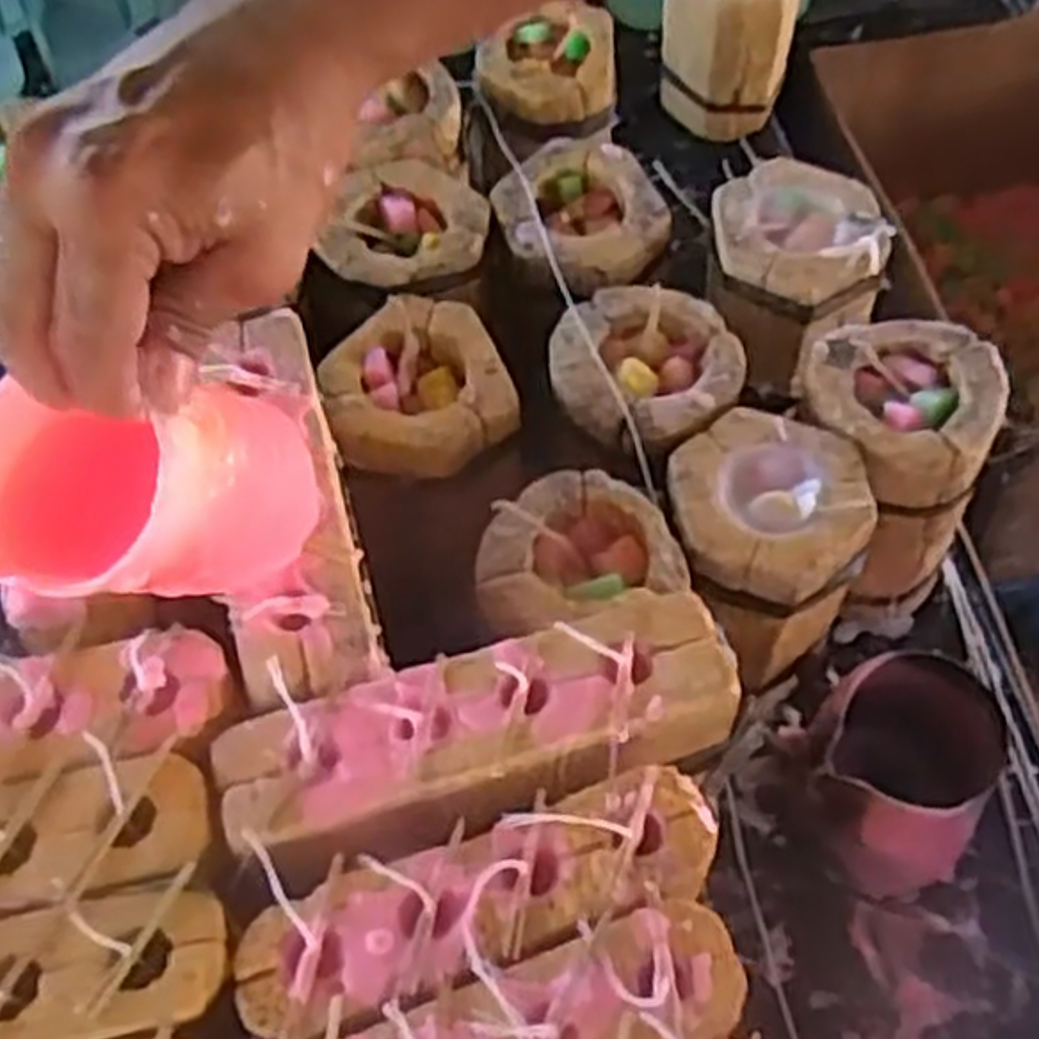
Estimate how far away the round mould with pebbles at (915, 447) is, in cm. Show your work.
Edges: (906, 318), (906, 600)
True size ≈ 15.0 cm
Size in the image = 600 - 318 = 282 px
Focal length ≈ 1240 px
Distance from the camera = focal length × true size / size in the image = 1240 × 15.0 / 282 = 66.0 cm
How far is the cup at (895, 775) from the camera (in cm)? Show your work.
Edges: (906, 650), (906, 897)
True size ≈ 12.0 cm
Size in the image = 897 - 650 = 247 px
Distance from the camera = focal length × true size / size in the image = 1240 × 12.0 / 247 = 60.2 cm
